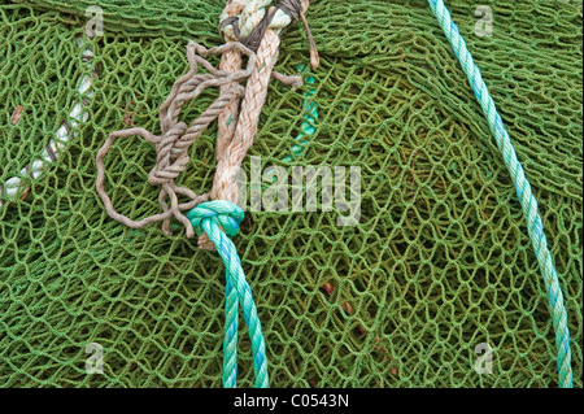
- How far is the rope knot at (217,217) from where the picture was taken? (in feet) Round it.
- about 4 feet
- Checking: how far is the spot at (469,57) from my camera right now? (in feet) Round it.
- about 4 feet
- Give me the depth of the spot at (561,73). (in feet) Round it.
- about 4 feet
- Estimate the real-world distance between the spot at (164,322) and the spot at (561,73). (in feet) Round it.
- about 2 feet
